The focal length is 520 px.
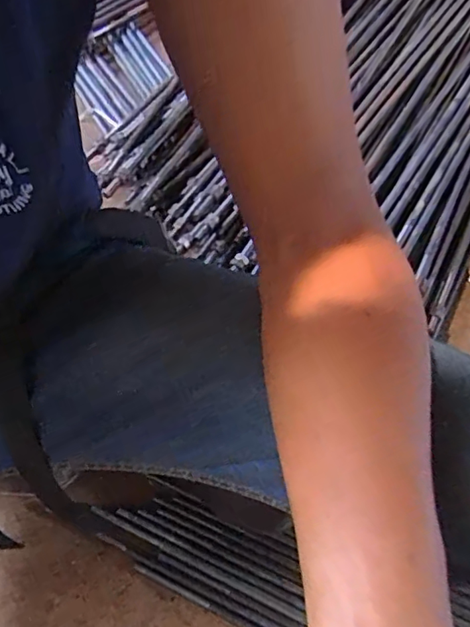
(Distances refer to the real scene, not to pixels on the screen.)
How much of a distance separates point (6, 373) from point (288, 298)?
0.22 metres

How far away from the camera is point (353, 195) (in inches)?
11.28

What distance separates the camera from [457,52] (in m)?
1.01

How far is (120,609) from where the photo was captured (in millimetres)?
568

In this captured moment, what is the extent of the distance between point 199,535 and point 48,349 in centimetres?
36.2

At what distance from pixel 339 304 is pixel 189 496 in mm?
455

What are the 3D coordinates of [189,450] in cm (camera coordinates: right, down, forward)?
(-3.3, 9.8, 35.5)

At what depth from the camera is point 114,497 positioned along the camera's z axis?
62.9 centimetres

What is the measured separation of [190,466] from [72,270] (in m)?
0.18

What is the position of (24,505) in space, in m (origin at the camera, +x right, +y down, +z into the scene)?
(-0.267, 0.243, 0.608)

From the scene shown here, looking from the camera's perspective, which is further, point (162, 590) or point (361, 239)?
point (162, 590)

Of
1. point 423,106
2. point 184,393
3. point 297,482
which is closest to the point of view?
point 297,482

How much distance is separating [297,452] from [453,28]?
3.367 feet

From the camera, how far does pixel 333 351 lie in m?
0.26

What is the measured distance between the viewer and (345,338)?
263 mm

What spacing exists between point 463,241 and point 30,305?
720 mm

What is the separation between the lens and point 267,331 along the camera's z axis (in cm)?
29.4

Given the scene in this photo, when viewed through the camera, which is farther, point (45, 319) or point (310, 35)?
point (45, 319)

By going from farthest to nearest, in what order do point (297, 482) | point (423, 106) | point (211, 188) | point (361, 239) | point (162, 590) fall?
1. point (423, 106)
2. point (211, 188)
3. point (162, 590)
4. point (361, 239)
5. point (297, 482)

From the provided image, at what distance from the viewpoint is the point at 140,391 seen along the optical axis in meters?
0.38

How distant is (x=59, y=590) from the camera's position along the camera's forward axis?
570mm

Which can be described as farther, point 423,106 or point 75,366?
point 423,106

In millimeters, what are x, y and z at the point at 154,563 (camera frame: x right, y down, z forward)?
(-100, 308, 596)
